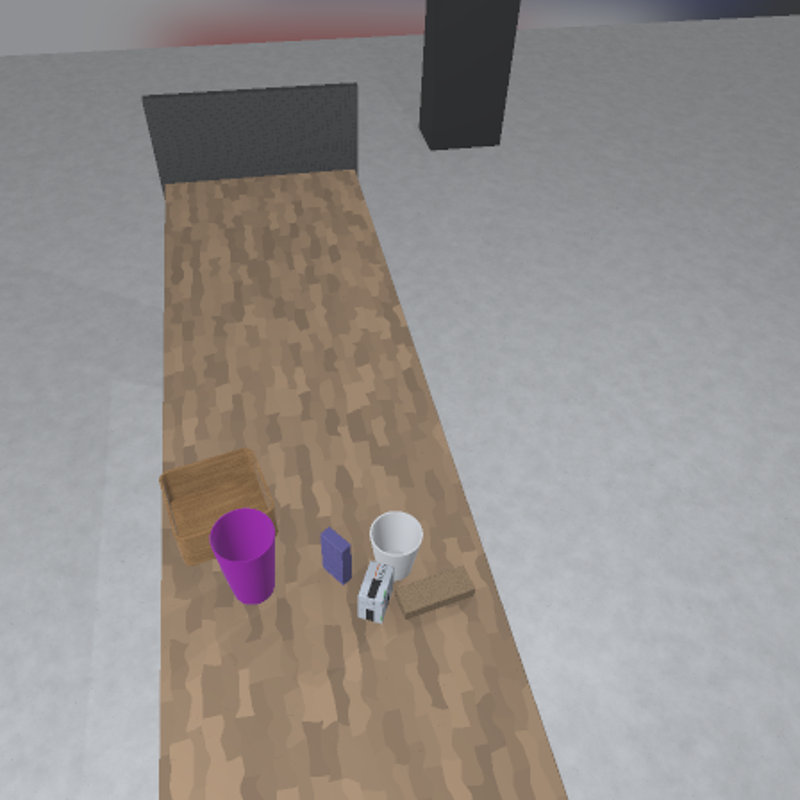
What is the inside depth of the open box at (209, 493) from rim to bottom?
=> 7 cm
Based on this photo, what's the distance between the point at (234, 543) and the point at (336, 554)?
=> 16 cm
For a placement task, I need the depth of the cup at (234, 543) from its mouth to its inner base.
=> 14 cm
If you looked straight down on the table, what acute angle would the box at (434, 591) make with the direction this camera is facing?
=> 66°
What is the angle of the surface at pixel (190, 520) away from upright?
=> 90°
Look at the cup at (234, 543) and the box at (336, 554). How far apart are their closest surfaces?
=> 7 cm
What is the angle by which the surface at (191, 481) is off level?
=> 90°
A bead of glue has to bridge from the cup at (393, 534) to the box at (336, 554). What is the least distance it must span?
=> 3 cm
